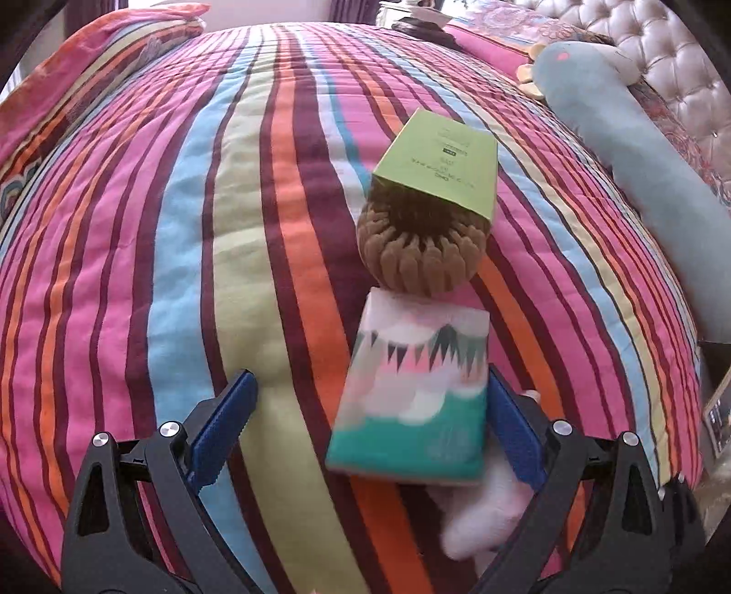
**What distance separates the pink plush toy at (480, 526) from the camera?
1. 12.4 cm 2. 8.7 cm**
2

**What distance separates the green box at (442, 164) from the camera?
1. 20.5 cm 2. 11.7 cm**
2

**What distance separates the spot at pixel (300, 200) from the camera?
1. 9.2 cm 2. 15.3 cm**
2

**What distance separates the striped bedspread at (227, 228) from the camera?
1. 13.6 cm 2. 7.0 cm 3. 26.5 cm 4. 3.6 cm**
1

**What distance separates the soft tissue pack at (411, 402) from the camera?
1. 14.1 cm 2. 5.9 cm 3. 3.8 cm 4. 9.1 cm**
4

**What distance separates the spot at pixel (582, 424) from the camera?
1. 11.4 cm 2. 5.4 cm 3. 2.6 cm**
1

